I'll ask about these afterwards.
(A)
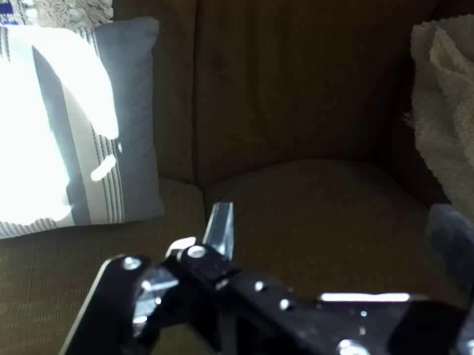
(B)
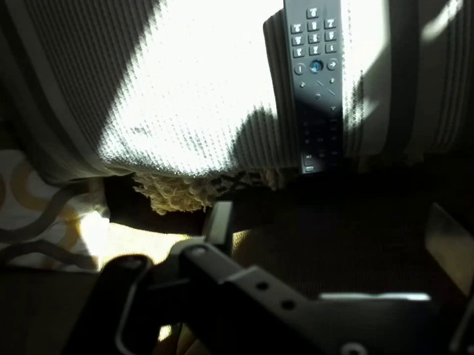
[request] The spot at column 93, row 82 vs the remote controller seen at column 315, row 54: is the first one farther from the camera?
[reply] yes
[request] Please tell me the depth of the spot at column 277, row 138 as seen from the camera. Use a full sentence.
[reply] The photo places the spot at column 277, row 138 at a depth of 35.6 centimetres.
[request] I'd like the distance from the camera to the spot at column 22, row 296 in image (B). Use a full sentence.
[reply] The spot at column 22, row 296 in image (B) lies at roughly 56.3 centimetres from the camera.
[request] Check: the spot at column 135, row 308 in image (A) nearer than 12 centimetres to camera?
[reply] yes
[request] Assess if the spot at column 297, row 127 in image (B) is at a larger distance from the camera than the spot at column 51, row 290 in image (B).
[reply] no
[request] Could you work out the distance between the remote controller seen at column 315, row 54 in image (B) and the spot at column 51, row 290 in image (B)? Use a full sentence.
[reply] A string stretched from the remote controller seen at column 315, row 54 in image (B) to the spot at column 51, row 290 in image (B) would measure 50.6 centimetres.
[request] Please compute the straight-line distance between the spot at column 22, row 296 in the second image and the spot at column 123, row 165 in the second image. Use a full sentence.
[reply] The Euclidean distance from the spot at column 22, row 296 in the second image to the spot at column 123, row 165 in the second image measures 29.6 centimetres.
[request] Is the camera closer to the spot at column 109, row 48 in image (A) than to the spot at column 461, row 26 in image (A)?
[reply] yes
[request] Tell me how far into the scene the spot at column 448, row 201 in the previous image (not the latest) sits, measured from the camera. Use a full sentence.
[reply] In camera coordinates, the spot at column 448, row 201 in the previous image (not the latest) has a depth of 83.3 centimetres.
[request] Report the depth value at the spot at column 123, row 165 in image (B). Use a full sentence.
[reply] In camera coordinates, the spot at column 123, row 165 in image (B) has a depth of 43.7 centimetres.
